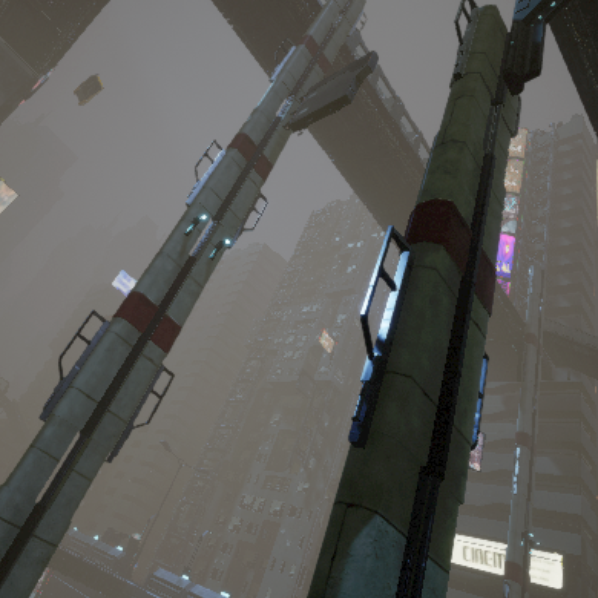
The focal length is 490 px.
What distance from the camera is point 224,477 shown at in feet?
240

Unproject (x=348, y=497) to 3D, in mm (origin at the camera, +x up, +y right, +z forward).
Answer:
(-2405, 561, 6253)

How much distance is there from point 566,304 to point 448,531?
53685mm

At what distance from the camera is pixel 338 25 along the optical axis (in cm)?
2841

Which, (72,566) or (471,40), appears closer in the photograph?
(471,40)

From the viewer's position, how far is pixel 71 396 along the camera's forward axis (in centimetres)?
1361

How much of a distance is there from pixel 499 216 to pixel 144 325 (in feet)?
35.3

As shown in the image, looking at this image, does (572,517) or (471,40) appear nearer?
(471,40)

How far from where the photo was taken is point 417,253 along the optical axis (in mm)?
8357

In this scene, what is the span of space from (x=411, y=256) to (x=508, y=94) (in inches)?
285

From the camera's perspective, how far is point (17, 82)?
3984 centimetres

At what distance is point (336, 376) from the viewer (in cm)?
6855

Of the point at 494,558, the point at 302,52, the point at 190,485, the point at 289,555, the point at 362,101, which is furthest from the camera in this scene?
the point at 190,485

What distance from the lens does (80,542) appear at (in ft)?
191

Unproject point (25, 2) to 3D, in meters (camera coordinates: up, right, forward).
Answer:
(21.71, -20.07, 32.68)

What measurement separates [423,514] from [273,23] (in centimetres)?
3054

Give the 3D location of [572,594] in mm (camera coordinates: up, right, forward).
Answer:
(-21066, 19316, 39034)

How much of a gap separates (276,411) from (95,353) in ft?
202

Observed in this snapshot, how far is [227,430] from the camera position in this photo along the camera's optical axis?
78.1 m

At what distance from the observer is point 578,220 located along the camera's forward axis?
6056 centimetres

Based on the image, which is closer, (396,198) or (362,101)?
(362,101)

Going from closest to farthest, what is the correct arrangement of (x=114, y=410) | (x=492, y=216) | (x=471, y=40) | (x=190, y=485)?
(x=492, y=216) → (x=471, y=40) → (x=114, y=410) → (x=190, y=485)

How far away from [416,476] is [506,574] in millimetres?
32872
